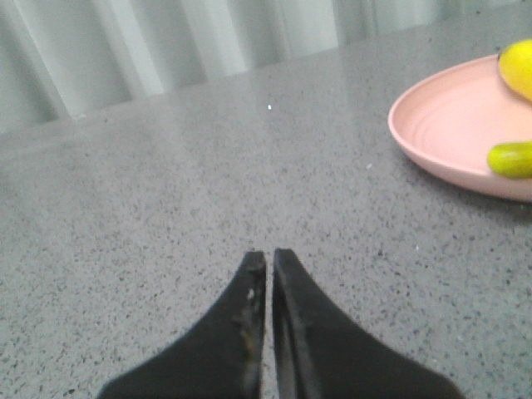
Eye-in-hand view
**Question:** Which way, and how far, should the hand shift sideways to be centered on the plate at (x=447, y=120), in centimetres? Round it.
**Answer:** 14 right

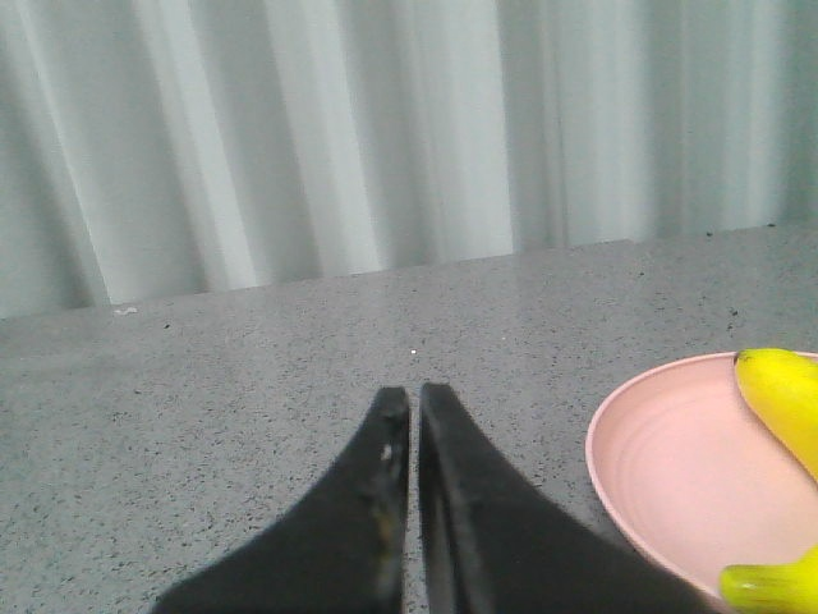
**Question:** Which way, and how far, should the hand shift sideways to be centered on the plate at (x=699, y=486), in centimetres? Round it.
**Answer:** 15 right

